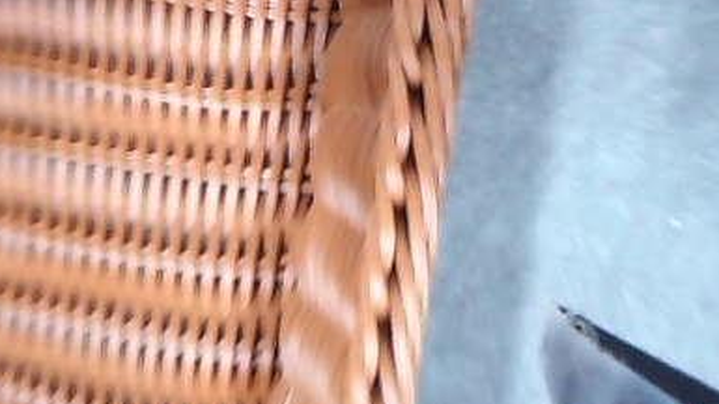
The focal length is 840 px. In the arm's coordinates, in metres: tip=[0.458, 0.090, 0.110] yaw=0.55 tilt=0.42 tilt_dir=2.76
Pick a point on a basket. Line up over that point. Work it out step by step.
Basket: pixel (66, 23)
Where the gripper would land: (324, 275)
Offset right in the image ≈ -0.076 m
Offset up in the image ≈ 0.057 m
Image right, in the arm's axes = (cos(yaw), sin(yaw)) = (cos(0.55), sin(0.55)) = (0.853, 0.523)
Image up, in the arm's axes = (-sin(yaw), cos(yaw)) = (-0.523, 0.853)
Move = offset right · image right + offset up · image up = -0.076 · (0.853, 0.523) + 0.057 · (-0.523, 0.853) = (-0.095, 0.009) m
Goal = tip + move = (0.458, 0.090) + (-0.095, 0.009) = (0.363, 0.099) m
Length of the move = √((-0.095)² + 0.009²) = 0.095 m
Lined up to begin with (within 0.02 m)? 0.095 ≥ 0.02, so no
